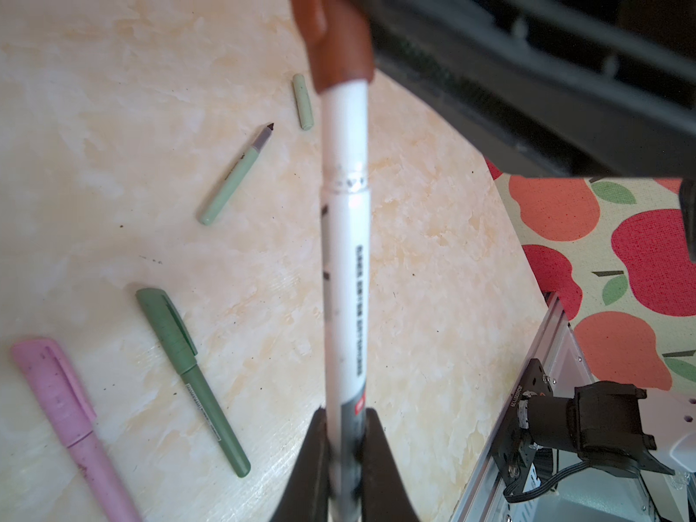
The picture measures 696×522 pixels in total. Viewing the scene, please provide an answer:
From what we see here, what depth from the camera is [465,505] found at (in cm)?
33.6

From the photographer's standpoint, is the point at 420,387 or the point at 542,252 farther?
the point at 542,252

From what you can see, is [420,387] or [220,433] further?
[420,387]

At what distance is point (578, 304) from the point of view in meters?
0.629

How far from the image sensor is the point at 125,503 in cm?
16.5

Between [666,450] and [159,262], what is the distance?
19.80 inches

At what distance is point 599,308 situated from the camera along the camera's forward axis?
60.6 cm

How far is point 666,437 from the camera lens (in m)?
0.308

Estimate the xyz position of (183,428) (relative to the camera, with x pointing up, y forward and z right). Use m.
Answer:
(-0.104, 0.195, -0.109)

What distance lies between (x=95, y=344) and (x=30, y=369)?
0.096 feet

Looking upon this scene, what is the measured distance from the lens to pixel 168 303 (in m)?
0.198

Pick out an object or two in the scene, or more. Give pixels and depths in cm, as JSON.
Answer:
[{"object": "sage pen", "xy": [232, 181], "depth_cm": 24.4}, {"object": "sage cap", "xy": [302, 101], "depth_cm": 31.3}, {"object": "tabletop", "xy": [67, 135], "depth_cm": 18.9}]

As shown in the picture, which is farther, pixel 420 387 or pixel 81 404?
pixel 420 387

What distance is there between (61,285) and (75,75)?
0.140 m

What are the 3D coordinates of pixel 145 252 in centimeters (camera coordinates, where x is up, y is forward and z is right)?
(0.6, 20.2, -14.2)

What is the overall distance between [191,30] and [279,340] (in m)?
0.273

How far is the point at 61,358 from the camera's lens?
0.524 ft

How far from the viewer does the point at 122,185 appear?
20.3 cm
